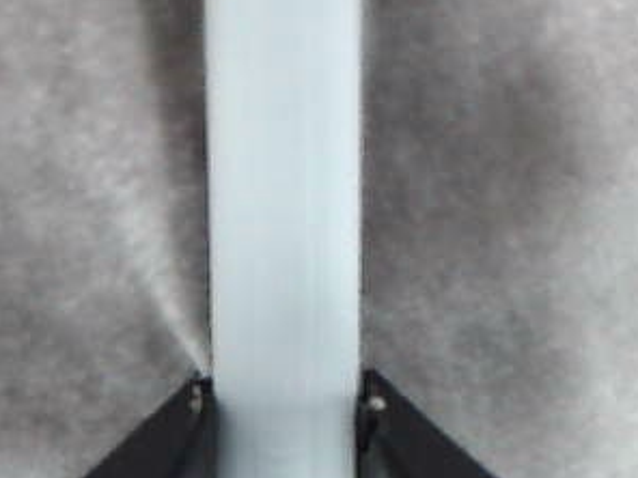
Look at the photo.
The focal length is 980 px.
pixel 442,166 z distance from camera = 13 cm
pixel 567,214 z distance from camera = 13 cm
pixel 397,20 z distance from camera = 13 cm
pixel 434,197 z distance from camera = 13 cm
